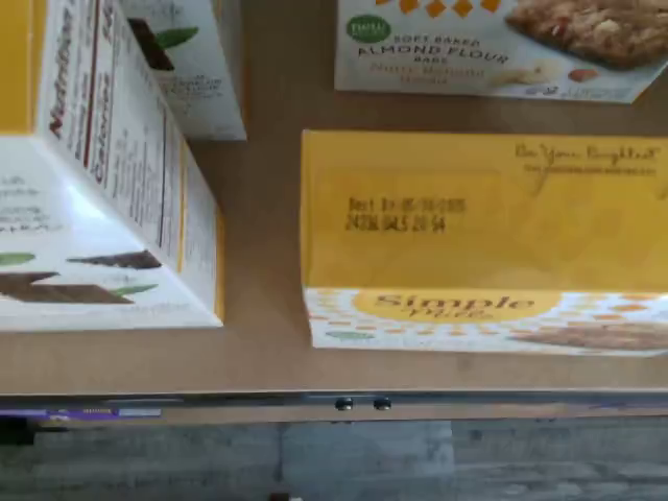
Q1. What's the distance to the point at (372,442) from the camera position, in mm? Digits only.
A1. 980

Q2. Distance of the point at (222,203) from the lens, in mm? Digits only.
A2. 304

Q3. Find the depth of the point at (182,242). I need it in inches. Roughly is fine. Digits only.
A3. 8

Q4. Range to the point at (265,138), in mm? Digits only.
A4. 314

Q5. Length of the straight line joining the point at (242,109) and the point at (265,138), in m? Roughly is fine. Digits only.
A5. 0.02

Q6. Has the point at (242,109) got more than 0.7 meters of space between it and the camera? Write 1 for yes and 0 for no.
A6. 0

